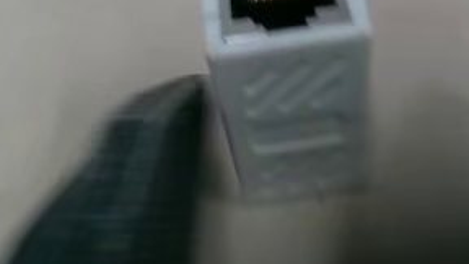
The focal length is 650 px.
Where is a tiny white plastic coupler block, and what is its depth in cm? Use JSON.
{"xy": [285, 74], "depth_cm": 8.6}
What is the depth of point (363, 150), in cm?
9.5
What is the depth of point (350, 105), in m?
0.089
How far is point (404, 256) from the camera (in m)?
0.091
